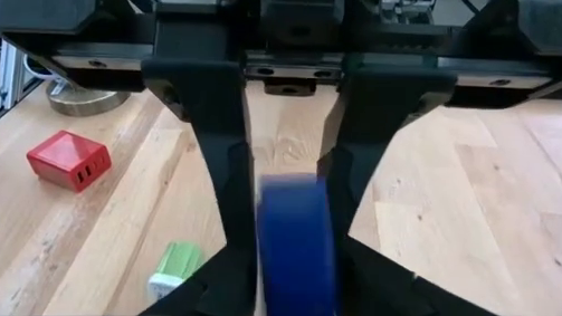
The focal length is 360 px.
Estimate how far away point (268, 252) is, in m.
0.079
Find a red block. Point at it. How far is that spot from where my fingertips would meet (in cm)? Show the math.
Where the fingertips would meet: pixel (290, 244), depth ≈ 10.9 cm
Red block: pixel (68, 159), depth ≈ 32.2 cm
Forward = object depth - fingertip depth = 32.2 - 10.9 = 21.3 cm
Right of the fingertips ≈ -17.8 cm
Down from the fingertips ≈ -4.0 cm
Distance = √(forward² + right² + down²) = √(21.3² + (-17.8)² + (-4.0)²) = 28.0 cm
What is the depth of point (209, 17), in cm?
10.6
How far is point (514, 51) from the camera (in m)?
0.110
